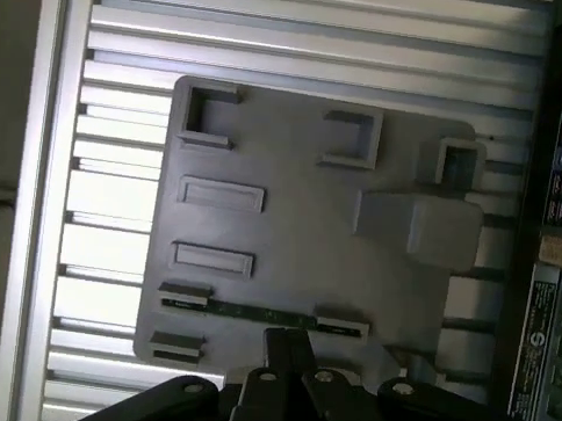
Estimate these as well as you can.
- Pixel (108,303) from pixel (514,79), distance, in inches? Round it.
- My estimate is 13 inches.
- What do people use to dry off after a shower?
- A towel
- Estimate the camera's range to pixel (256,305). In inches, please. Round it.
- It's about 13 inches away.
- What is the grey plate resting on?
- A slatted, silvery metal surface
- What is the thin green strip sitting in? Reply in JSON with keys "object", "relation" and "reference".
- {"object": "thin green strip", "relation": "in", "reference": "slotted holders on the grey plate"}
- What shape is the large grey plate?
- It is roughly rectangular with rounded corners.
